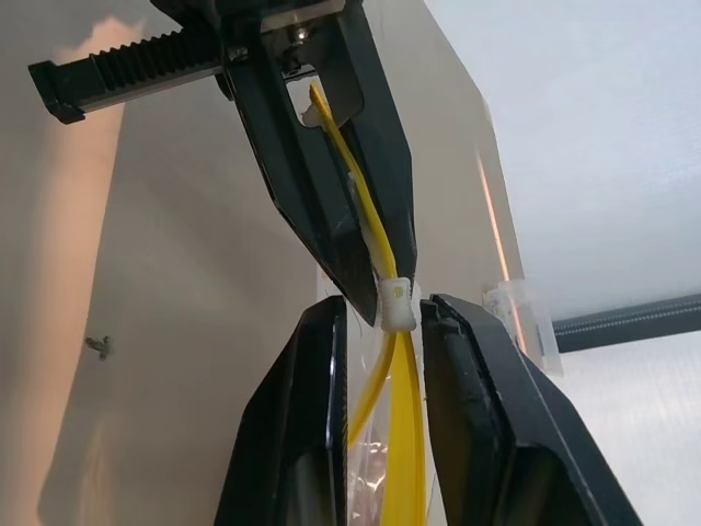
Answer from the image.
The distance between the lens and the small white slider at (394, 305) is 3.8 in.
